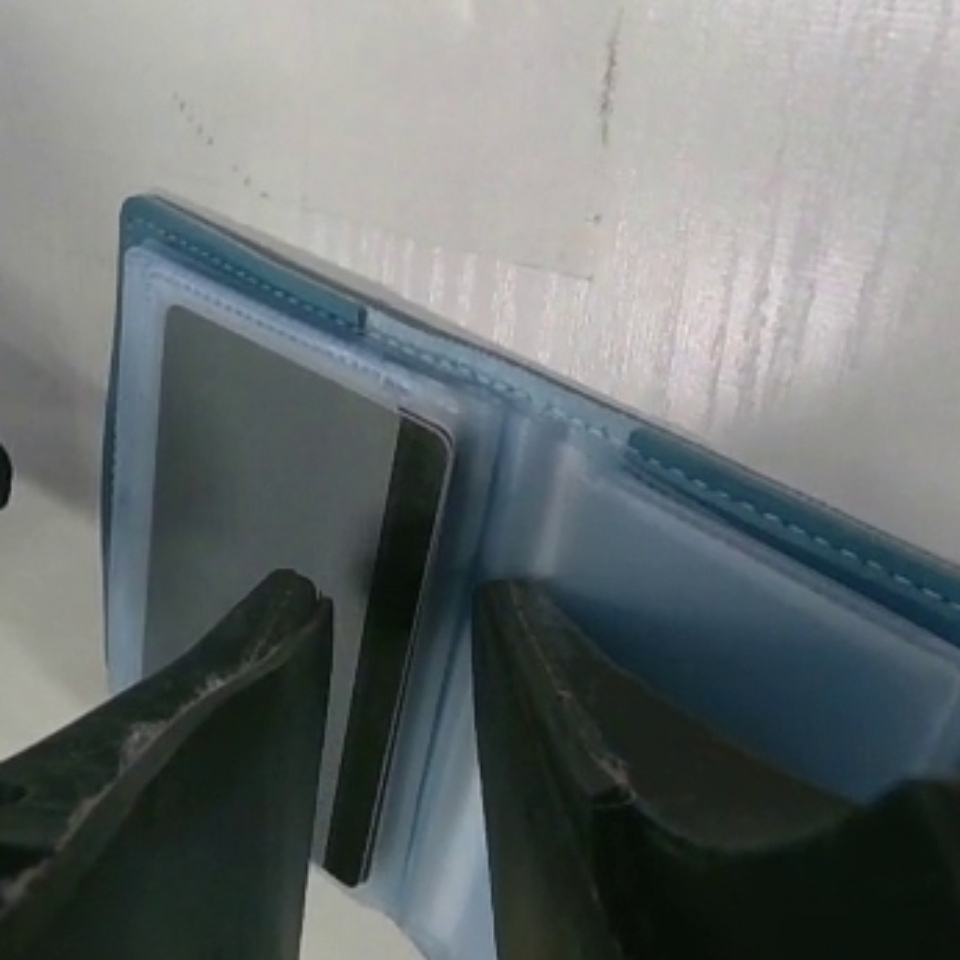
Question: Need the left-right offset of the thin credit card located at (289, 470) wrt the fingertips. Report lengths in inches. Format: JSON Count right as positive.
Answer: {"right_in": -0.7}

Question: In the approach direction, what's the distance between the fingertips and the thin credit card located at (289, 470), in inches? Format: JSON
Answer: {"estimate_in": 0.9}

